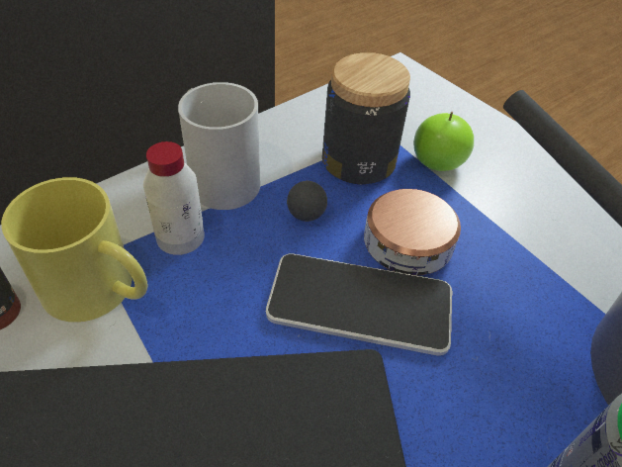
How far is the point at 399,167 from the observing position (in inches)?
24.38

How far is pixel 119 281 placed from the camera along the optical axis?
46.6 centimetres

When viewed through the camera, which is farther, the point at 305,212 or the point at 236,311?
the point at 305,212

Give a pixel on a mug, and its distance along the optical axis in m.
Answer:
(80, 265), 0.421 m

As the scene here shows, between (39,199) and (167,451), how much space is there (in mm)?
230

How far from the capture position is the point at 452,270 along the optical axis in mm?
525

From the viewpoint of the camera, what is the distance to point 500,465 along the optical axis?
408 millimetres

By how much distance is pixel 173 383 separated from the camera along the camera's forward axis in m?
0.422

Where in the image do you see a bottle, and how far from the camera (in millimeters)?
(173, 200), 470 millimeters

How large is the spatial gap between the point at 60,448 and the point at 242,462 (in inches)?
5.08

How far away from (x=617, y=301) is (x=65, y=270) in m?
0.428

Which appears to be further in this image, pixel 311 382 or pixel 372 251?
pixel 372 251

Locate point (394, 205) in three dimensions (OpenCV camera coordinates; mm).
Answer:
(77, -26, 530)

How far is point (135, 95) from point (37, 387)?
61.5 centimetres

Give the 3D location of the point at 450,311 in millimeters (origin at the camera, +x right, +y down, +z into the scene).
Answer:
(118, 66, 485)

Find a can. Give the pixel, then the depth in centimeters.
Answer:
[411,232], 50.8 centimeters

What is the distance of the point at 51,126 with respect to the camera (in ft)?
2.787

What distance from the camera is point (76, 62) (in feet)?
2.670

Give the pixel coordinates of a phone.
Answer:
(362, 304)

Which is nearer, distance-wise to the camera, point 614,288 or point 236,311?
point 236,311

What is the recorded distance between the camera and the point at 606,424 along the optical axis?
0.305 meters
